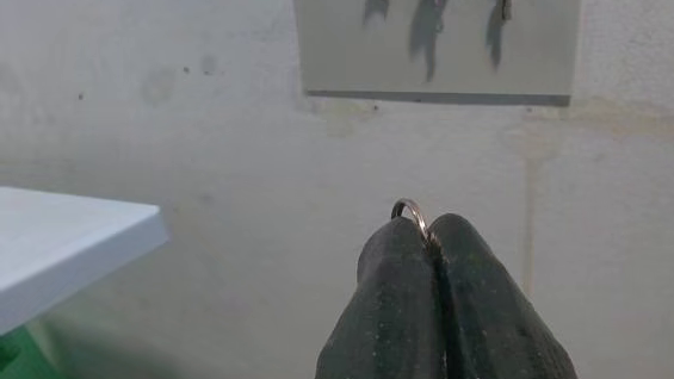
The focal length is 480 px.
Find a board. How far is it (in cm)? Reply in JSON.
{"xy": [438, 48], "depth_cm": 48.5}
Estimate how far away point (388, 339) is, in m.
0.062
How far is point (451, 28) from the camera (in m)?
0.471
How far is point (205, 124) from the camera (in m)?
0.670
